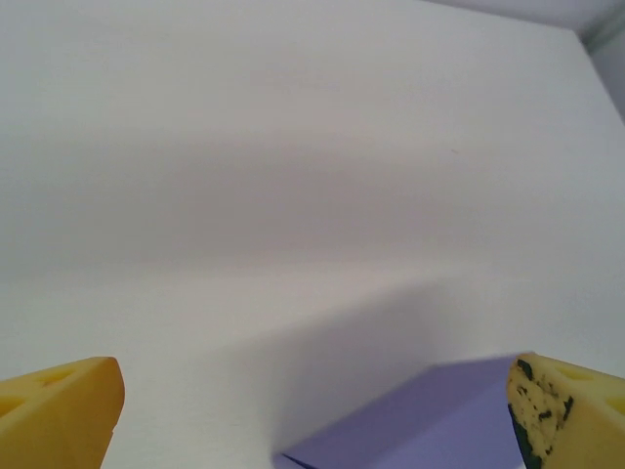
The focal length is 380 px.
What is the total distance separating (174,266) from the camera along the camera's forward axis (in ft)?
0.90

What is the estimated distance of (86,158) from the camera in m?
0.28

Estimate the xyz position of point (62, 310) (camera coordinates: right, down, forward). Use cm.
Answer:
(-15.5, 4.8, 23.9)

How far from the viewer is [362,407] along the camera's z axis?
0.28m

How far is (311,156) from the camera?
0.35 m

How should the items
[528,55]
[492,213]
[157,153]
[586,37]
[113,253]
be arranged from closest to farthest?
[113,253]
[157,153]
[492,213]
[528,55]
[586,37]

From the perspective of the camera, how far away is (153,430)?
0.23 metres

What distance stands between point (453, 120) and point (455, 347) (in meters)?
0.26

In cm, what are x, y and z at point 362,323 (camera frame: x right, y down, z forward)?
(4.3, 7.2, 30.8)

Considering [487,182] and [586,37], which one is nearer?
[487,182]

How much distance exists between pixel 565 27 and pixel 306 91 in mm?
539

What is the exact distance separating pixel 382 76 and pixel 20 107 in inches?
13.38

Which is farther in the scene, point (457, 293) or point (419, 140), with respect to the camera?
point (419, 140)

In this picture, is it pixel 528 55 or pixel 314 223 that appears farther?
pixel 528 55

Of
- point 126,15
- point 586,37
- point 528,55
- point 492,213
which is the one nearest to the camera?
point 126,15

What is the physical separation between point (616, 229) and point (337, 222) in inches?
15.27

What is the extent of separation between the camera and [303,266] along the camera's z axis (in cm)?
30.8

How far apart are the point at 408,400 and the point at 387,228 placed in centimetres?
14.8

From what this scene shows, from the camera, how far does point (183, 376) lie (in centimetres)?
24.9

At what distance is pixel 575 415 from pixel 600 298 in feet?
1.45

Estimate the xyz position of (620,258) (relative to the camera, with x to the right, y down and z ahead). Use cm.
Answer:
(37.5, 2.9, 45.6)

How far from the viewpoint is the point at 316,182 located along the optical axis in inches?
13.49

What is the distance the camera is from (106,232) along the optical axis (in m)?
0.27
